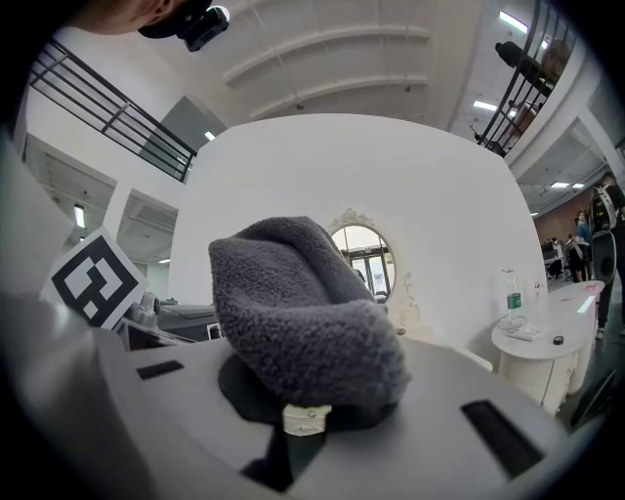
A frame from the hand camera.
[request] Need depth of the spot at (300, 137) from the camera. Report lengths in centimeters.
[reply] That's 124.8 cm.
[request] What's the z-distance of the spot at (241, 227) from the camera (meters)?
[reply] It's about 1.175 m away.
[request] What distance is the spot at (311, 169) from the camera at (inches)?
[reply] That's 43.3 in.
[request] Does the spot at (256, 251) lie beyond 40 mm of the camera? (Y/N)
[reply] Y.
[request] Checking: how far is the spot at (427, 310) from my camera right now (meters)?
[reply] Depth: 0.671 m.
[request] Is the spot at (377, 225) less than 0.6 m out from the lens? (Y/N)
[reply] N.
